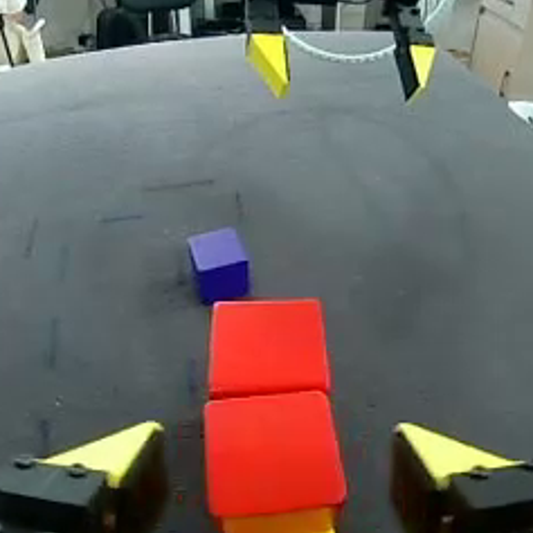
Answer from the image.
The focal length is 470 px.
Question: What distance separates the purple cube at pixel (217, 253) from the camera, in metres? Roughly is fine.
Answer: 0.27 metres

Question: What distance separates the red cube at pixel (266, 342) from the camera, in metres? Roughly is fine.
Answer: 0.12 metres

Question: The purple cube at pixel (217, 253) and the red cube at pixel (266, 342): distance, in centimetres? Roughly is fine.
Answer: 16 centimetres

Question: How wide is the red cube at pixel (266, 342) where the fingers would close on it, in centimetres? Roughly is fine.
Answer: 3 centimetres

